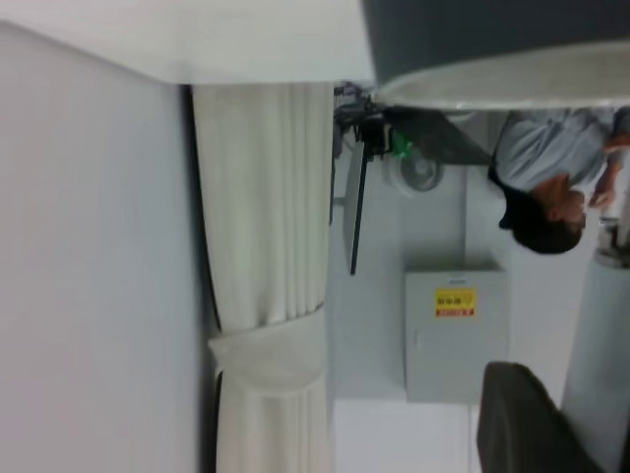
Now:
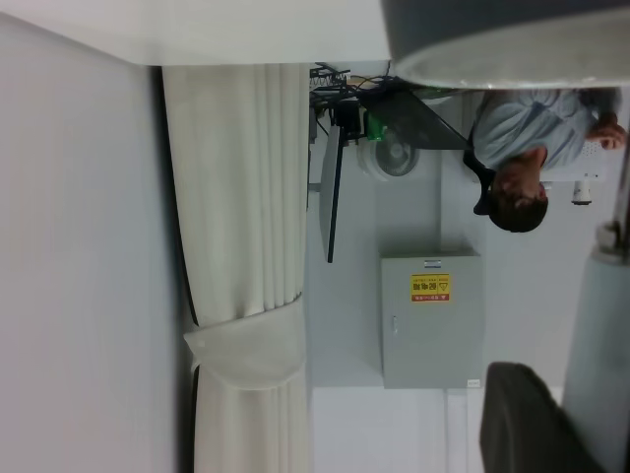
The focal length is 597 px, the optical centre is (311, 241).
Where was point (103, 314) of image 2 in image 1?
[133, 318]
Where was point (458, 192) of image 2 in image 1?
[483, 208]
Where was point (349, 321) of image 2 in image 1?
[373, 335]
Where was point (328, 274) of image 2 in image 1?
[351, 288]
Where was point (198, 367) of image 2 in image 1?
[221, 372]
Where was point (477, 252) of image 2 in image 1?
[502, 268]
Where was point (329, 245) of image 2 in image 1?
[352, 257]
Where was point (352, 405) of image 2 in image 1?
[375, 420]
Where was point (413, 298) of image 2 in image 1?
[438, 312]
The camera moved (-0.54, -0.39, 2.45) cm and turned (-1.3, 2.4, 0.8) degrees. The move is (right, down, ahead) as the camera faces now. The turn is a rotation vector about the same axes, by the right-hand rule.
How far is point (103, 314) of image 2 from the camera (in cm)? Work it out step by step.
Match in image 1: (133, 318)
Lens distortion: small
Corrected for the turn = (133, 318) rotated by (1.3, -2.4, -0.8) degrees = (107, 308)
Parallax in y = 308 - 314 = -6 px, too small to triangulate
Depth by eye ≈ 58.4 cm
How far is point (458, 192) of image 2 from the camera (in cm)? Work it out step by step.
Match in image 1: (483, 208)
Lens distortion: small
Corrected for the turn = (483, 208) rotated by (1.3, -2.4, -0.8) degrees = (456, 193)
Parallax in x = 456 - 458 = -2 px, too small to triangulate
Depth by eye ≈ 299.9 cm
